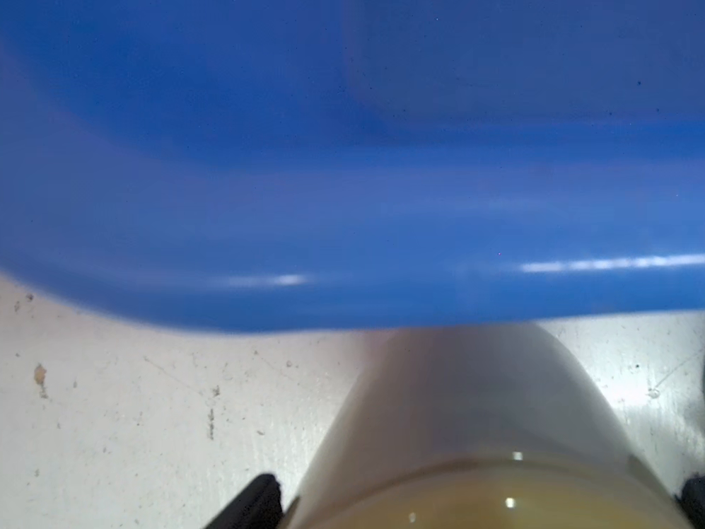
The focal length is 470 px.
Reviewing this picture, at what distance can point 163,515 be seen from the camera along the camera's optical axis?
19.4cm

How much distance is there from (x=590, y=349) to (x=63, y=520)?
0.630ft

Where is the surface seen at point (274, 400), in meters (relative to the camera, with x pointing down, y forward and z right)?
(0.045, 0.184, -0.025)

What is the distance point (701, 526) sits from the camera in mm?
71

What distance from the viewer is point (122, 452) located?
0.194 m

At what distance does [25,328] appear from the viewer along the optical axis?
19.4 cm

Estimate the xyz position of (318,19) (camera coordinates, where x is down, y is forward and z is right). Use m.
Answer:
(-0.078, 0.167, -0.010)

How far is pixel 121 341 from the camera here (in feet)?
0.623

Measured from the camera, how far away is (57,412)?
196mm

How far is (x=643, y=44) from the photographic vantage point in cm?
14.8

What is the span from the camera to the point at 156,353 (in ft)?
0.618

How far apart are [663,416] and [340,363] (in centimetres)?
12.4

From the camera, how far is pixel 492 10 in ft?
0.513

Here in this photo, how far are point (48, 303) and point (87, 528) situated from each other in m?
0.074

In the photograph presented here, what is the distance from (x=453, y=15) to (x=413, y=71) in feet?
0.077

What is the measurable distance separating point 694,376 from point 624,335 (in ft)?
0.108

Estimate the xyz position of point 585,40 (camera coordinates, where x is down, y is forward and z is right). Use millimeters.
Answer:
(-75, 152, 83)
